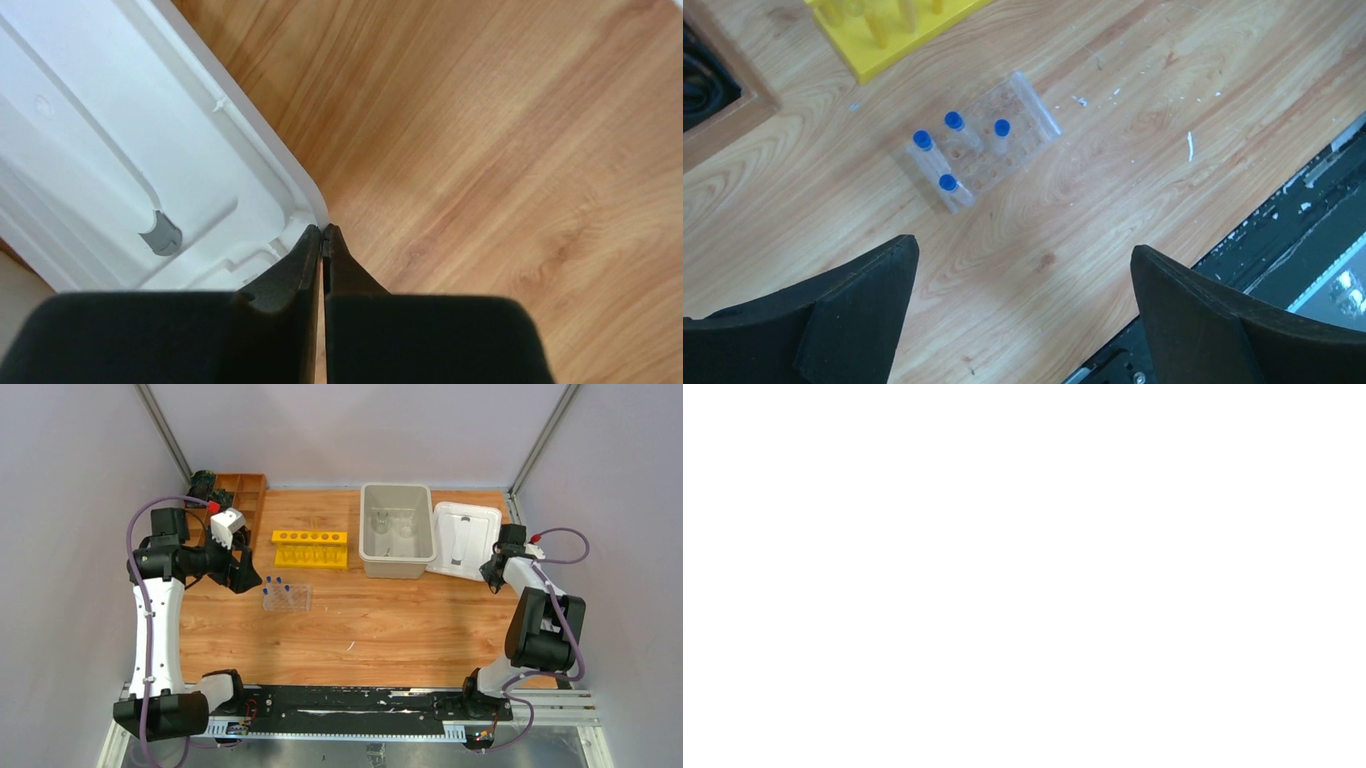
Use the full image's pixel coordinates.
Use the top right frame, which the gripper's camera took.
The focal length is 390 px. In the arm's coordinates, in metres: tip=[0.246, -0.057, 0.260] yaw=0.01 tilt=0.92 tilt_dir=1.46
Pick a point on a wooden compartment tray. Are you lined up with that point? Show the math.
Wooden compartment tray: pixel (693, 89)
Where the gripper would land if lowered vertically: (986, 227)
Offset right in the image ≈ -0.240 m
Offset up in the image ≈ 0.108 m
Image right, in the arm's axes = (cos(yaw), sin(yaw)) = (cos(0.01), sin(0.01)) = (1.000, 0.010)
Image up, in the arm's axes = (-sin(yaw), cos(yaw)) = (-0.010, 1.000)
Move = offset right × image right + offset up × image up = -0.240 × (1.000, 0.010) + 0.108 × (-0.010, 1.000) = (-0.241, 0.106) m
New position = tip + move = (0.246, -0.057) + (-0.241, 0.106) = (0.005, 0.049) m
Distance to move = √((-0.241)² + 0.106²) = 0.263 m
Lined up (within 0.02 m)? 0.263 ≥ 0.02, so no
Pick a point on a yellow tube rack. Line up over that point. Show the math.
Yellow tube rack: pixel (899, 17)
Where the gripper would land if lowered vertically: (986, 227)
Offset right in the image ≈ -0.090 m
Offset up in the image ≈ 0.200 m
Image right, in the arm's axes = (cos(yaw), sin(yaw)) = (cos(0.01), sin(0.01)) = (1.000, 0.010)
Image up, in the arm's axes = (-sin(yaw), cos(yaw)) = (-0.010, 1.000)
Move = offset right × image right + offset up × image up = -0.090 × (1.000, 0.010) + 0.200 × (-0.010, 1.000) = (-0.092, 0.199) m
New position = tip + move = (0.246, -0.057) + (-0.092, 0.199) = (0.154, 0.142) m
Distance to move = √((-0.092)² + 0.199²) = 0.219 m
Lined up to begin with (within 0.02 m)? 0.219 ≥ 0.02, so no
